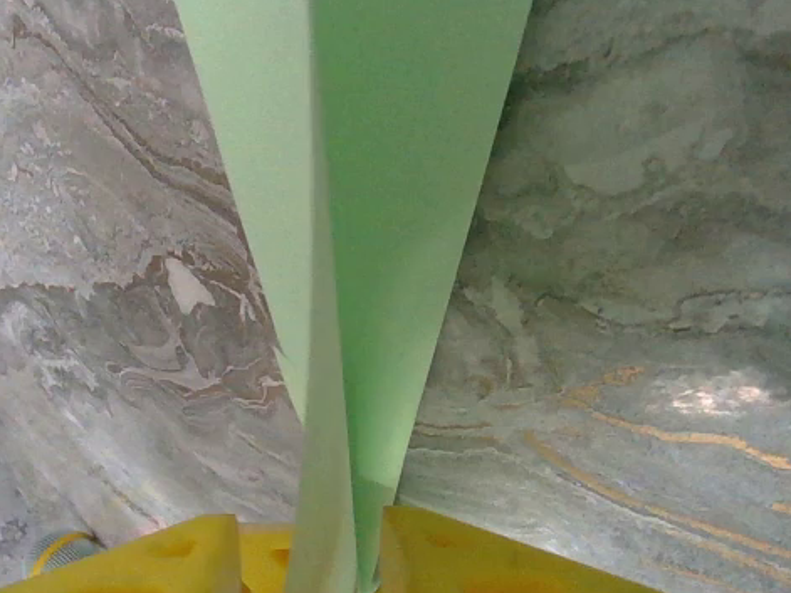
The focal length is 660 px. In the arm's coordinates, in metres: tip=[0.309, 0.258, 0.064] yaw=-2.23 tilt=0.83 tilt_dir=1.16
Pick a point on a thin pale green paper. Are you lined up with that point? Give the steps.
Thin pale green paper: at (353, 15)
Where the gripper would land if lowered straight down: (499, 378)
Error right in the picture ≈ -0.032 m
Error up in the picture ≈ 0.059 m
Picture right, in the arm's axes = (cos(yaw), sin(yaw)) = (cos(-2.23), sin(-2.23)) = (-0.612, -0.790)
Picture up, in the arm's axes = (-sin(yaw), cos(yaw)) = (0.790, -0.612)
Move = error right × picture right + error up × picture up = -0.032 × (-0.612, -0.790) + 0.059 × (0.790, -0.612) = (0.066, -0.011) m
Target = tip + move = (0.309, 0.258) + (0.066, -0.011) = (0.375, 0.247) m
Distance to move = √(0.066² + (-0.011)²) = 0.067 m
Lined up (within 0.02 m)? 0.067 ≥ 0.02, so no
